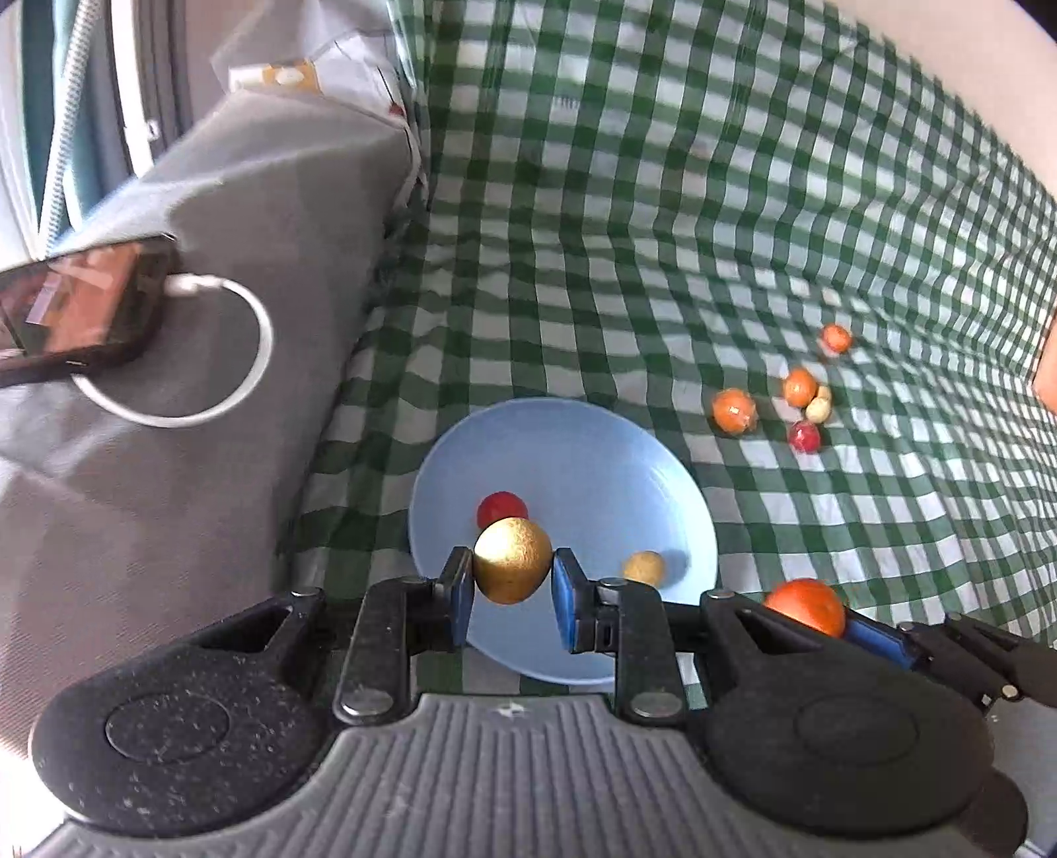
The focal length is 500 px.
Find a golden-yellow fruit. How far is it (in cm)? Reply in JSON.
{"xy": [512, 560], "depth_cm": 12.8}
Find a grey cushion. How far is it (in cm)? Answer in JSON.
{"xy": [232, 218], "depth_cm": 21.7}
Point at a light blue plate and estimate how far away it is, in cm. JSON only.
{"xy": [595, 476], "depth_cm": 34.3}
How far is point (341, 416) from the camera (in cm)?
33.7
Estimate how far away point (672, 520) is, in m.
0.324
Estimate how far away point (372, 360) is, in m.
0.378
